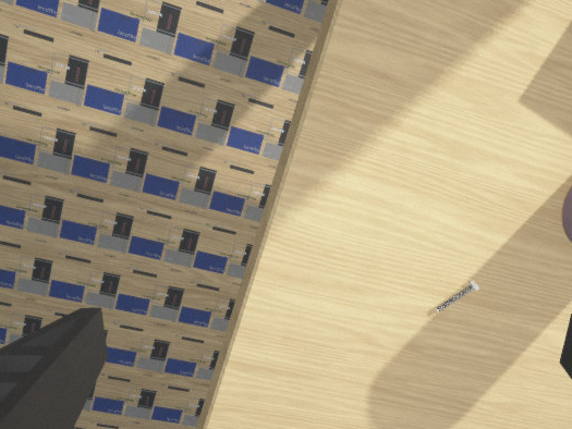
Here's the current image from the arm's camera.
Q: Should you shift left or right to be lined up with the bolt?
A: right
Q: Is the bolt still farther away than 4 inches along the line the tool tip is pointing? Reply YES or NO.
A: YES
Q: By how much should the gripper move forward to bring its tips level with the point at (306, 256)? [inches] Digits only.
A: 6.8
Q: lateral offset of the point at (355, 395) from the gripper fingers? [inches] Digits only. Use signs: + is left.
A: -1.4
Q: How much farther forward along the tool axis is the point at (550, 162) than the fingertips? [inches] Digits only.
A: 7.5
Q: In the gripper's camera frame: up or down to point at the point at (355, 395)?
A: down
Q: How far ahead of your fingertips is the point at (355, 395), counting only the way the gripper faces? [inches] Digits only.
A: 6.9
